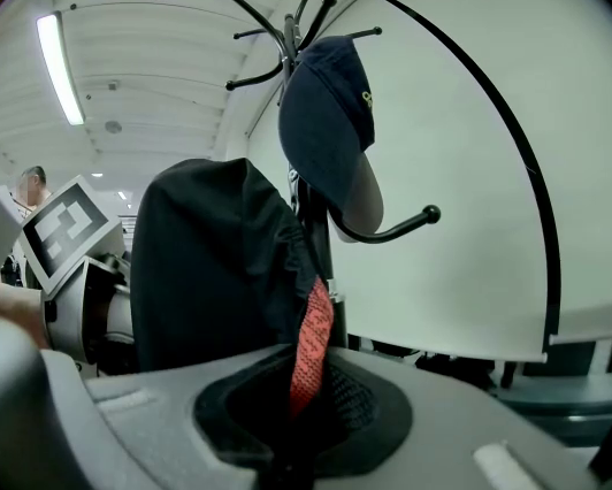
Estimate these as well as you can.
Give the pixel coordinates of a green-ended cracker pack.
not visible
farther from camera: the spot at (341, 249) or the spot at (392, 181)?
spot at (341, 249)
